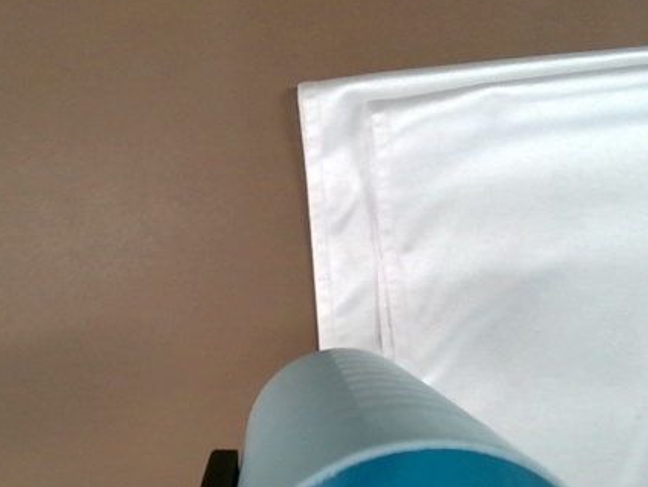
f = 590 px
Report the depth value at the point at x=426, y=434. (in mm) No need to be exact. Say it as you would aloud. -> one hundred thirty-eight millimetres
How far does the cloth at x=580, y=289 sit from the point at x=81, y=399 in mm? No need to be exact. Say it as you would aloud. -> three hundred forty-six millimetres
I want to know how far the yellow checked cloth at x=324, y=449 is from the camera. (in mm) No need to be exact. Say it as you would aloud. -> yellow checked cloth not found
